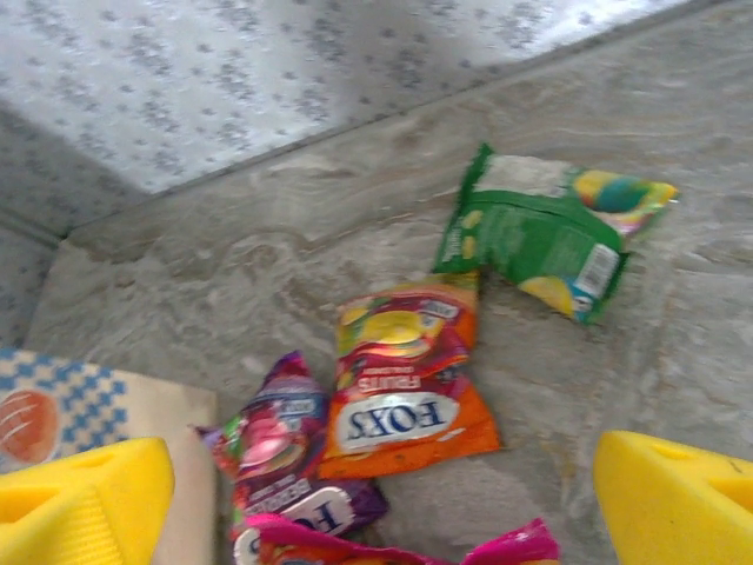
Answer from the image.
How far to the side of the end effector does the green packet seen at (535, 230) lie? right by 11.1 centimeters
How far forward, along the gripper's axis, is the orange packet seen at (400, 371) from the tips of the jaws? ~21.7 centimeters
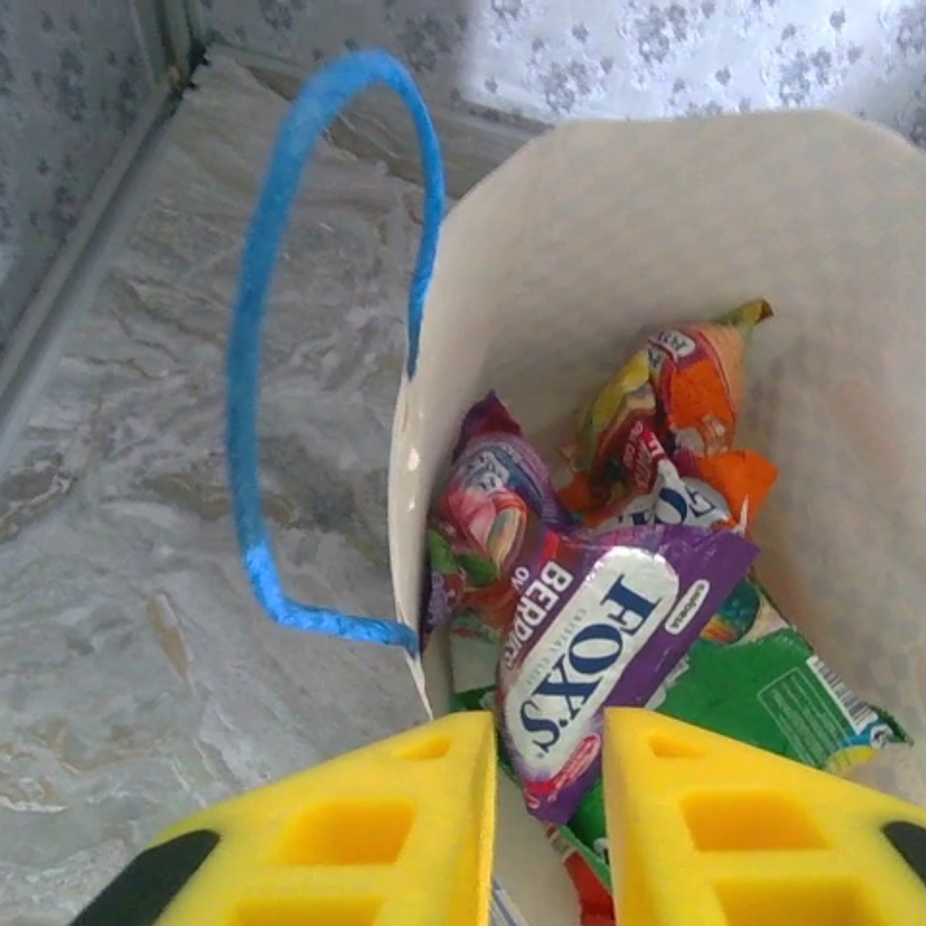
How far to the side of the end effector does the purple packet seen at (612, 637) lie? right by 2.5 centimeters
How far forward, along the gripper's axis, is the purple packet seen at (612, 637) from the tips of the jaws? ~15.4 centimeters
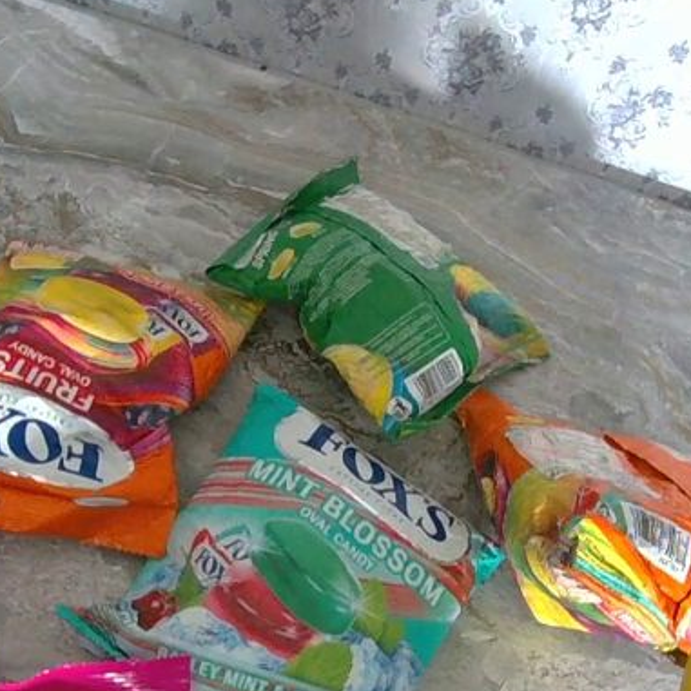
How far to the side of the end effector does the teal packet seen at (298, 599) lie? left by 1.1 centimeters
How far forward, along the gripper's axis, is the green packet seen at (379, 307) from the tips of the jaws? ~24.7 centimeters
